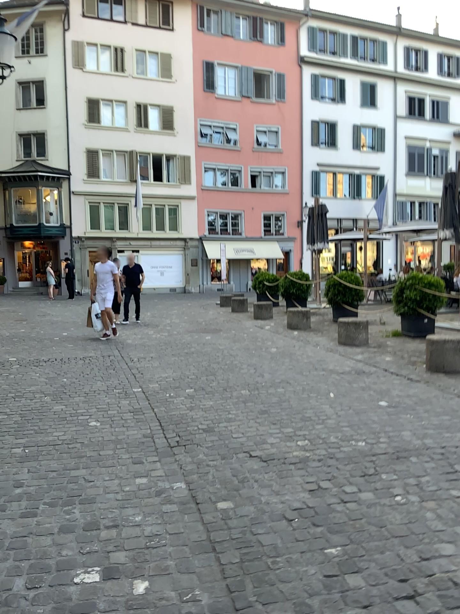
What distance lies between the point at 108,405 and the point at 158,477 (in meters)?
1.79

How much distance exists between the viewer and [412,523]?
8.48 ft

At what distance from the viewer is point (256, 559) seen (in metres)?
2.34

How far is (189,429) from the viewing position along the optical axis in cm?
417

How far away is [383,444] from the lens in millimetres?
3727

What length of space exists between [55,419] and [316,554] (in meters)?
2.82

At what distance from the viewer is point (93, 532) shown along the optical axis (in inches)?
101

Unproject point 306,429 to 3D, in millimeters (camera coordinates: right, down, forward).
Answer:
(622, 1033, 4082)

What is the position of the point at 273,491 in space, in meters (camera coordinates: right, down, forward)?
(0.26, 1.13, 3.00)

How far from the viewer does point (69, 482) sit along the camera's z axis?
10.3ft

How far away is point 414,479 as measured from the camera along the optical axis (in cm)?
311

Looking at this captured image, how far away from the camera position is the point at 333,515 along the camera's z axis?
8.82 ft

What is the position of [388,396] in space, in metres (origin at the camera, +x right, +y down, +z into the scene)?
(1.55, 0.93, 4.96)

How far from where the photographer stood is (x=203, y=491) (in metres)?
3.03

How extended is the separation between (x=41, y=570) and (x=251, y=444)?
186 cm
